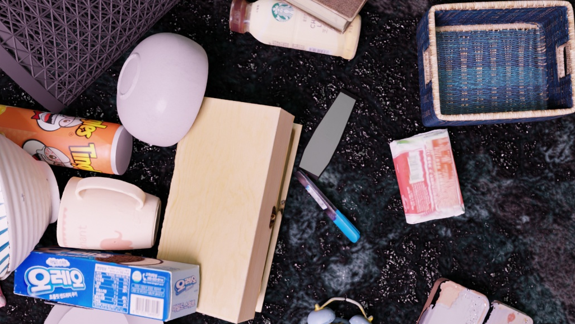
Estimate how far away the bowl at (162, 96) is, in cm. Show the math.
Endpoints: (162, 33), (162, 146)
Physical size ~ 13.2 cm
Size in the image = 146 - 33 = 113 px
Focal length ~ 510 px
Depth = focal length * physical size / size in the image = 510 * 13.2 / 113 = 59.6 cm
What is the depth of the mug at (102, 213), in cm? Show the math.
Endpoints: (58, 213), (159, 213)
Physical size ~ 12.1 cm
Size in the image = 159 - 58 = 101 px
Depth = focal length * physical size / size in the image = 510 * 12.1 / 101 = 61.1 cm
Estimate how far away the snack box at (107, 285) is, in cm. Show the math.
Endpoints: (17, 267), (199, 295)
Physical size ~ 21.2 cm
Size in the image = sqrt((199 - 17)**2 + (295 - 267)**2) = 184 px
Depth = focal length * physical size / size in the image = 510 * 21.2 / 184 = 58.8 cm
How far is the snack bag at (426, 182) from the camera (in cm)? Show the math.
Endpoints: (418, 134), (436, 219)
Physical size ~ 11.5 cm
Size in the image = sqrt((436 - 418)**2 + (219 - 134)**2) = 87 px
Depth = focal length * physical size / size in the image = 510 * 11.5 / 87 = 67.4 cm
